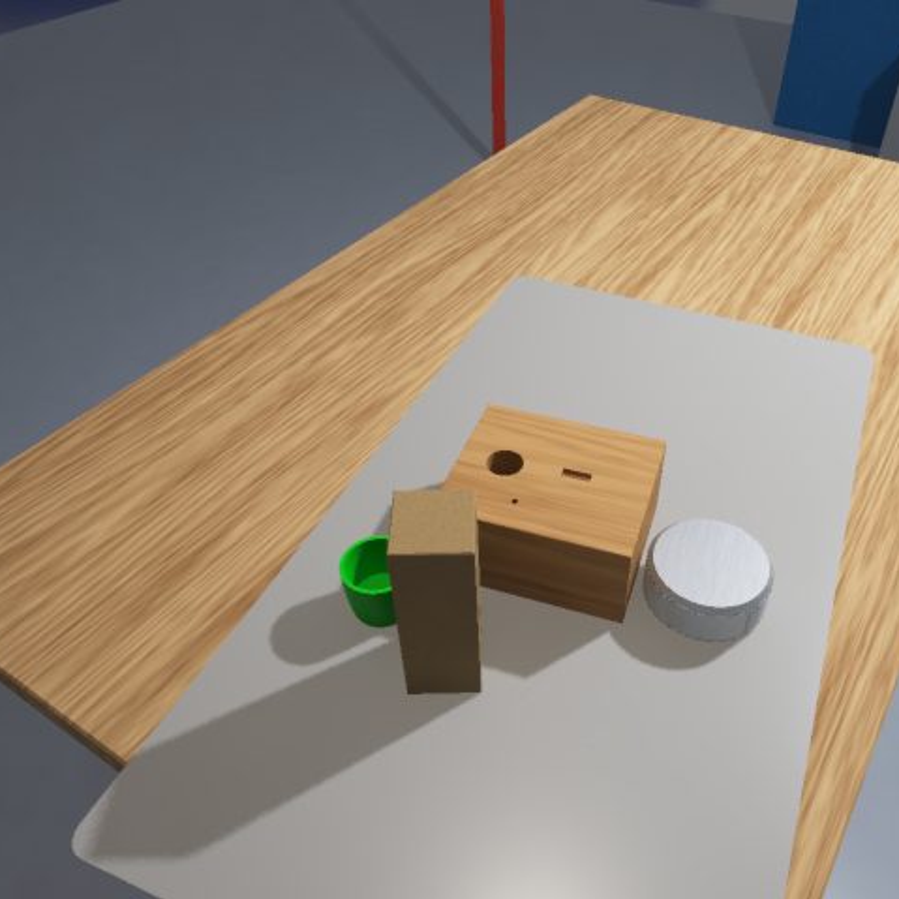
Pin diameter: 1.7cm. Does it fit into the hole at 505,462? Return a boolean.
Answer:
true
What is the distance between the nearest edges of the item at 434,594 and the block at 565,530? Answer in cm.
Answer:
~3.4cm
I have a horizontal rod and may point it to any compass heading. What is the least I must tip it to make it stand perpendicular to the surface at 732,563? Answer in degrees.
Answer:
~90 deg
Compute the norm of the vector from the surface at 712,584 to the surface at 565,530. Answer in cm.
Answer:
~10.3cm
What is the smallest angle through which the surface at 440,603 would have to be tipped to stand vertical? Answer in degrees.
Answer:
~0 deg
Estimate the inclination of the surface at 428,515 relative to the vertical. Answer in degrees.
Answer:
~90 deg
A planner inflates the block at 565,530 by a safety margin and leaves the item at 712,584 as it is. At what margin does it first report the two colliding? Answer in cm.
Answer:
~0.5cm
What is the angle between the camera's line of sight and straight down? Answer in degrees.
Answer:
~48 deg
